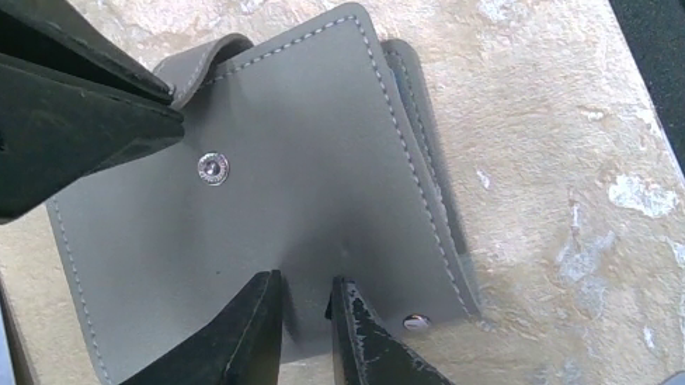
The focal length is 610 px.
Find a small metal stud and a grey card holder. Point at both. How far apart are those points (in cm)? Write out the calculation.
Small metal stud: pixel (211, 165), depth: about 15.8 cm
Grey card holder: pixel (309, 132), depth: about 15.2 cm
Difference in the image plane: about 2.7 cm
Depth difference = 15.8 - 15.2 = 0.6 cm
Distance = sqrt(difference in the image plane^2 + depth difference^2) = sqrt(2.7^2 + 0.6^2) = 2.8 cm
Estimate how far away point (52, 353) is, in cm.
19.2
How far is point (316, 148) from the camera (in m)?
0.151
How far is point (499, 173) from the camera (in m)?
0.151
